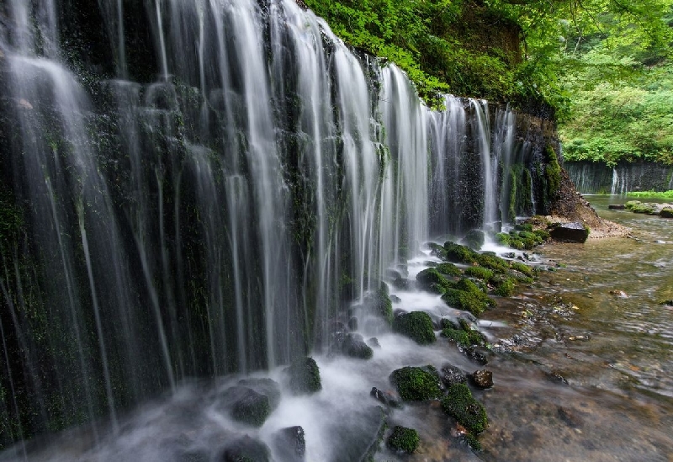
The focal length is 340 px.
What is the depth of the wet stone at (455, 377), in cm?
384.0
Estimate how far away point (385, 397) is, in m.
3.59
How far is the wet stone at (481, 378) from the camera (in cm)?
375.0
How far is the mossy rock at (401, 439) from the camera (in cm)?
300.6
